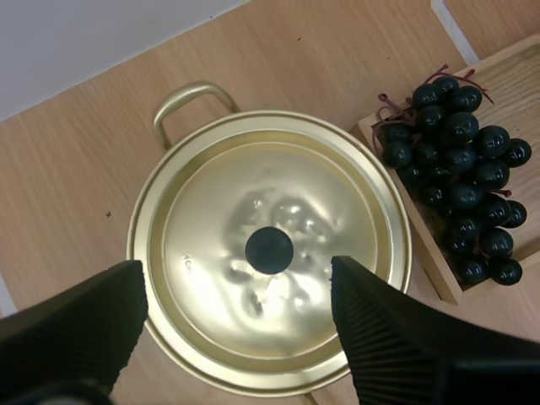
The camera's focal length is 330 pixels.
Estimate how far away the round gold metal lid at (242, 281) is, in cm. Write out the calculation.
Real span ≈ 17.2 cm
Opposite edges: (183, 367), (346, 134)
Span in the image = √((346 - 183)² + (367 - 134)²) = 284 px
Distance = focal length × real span / span in the image = 330 × 17.2 / 284 = 20.0 cm
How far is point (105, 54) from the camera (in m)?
0.275
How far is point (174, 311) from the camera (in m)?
0.199
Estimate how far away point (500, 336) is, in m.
0.061
